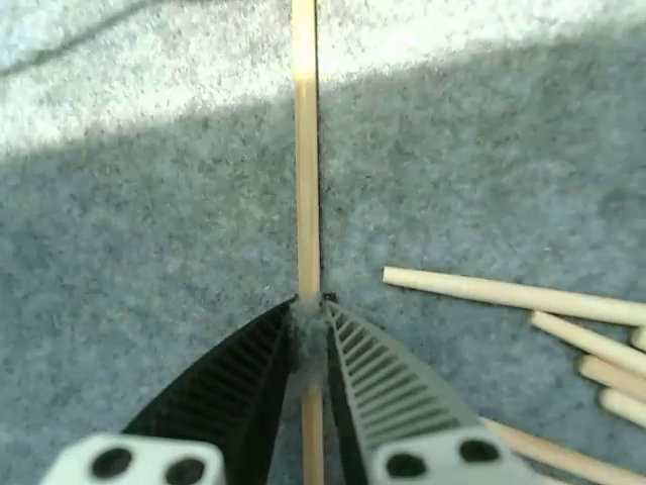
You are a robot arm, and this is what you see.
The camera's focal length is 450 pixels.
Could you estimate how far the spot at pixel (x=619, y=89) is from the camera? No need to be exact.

11 centimeters

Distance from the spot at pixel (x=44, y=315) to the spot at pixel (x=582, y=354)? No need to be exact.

16 centimeters

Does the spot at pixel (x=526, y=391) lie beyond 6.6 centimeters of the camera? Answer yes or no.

yes

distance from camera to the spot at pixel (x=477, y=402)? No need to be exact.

12 centimeters

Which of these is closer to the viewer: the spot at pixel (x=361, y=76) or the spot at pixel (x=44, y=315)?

the spot at pixel (x=361, y=76)

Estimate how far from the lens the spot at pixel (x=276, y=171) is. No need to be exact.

12 centimeters

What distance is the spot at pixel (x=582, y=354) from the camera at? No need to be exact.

12 centimeters

